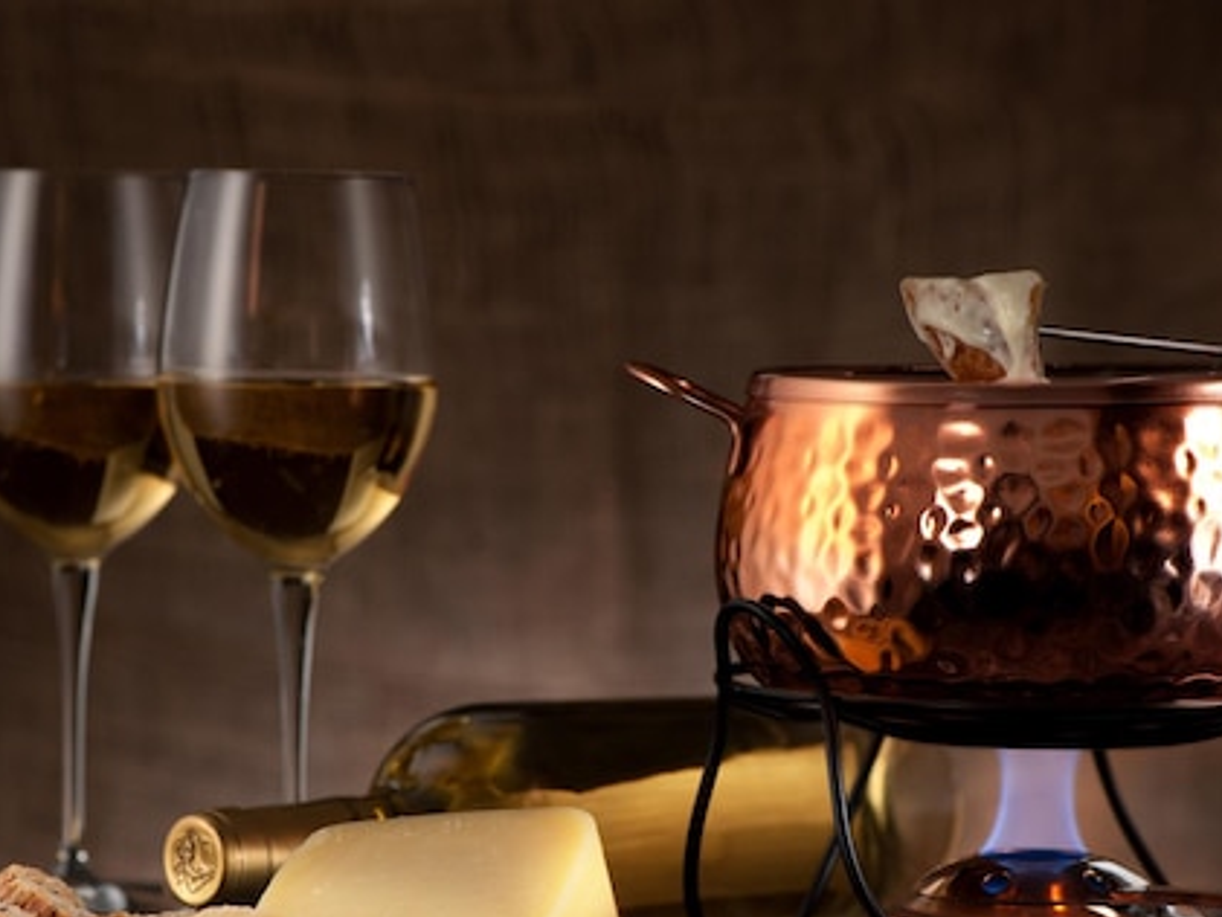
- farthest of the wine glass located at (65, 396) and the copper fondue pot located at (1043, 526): The wine glass
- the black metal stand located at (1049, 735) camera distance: 1.20 m
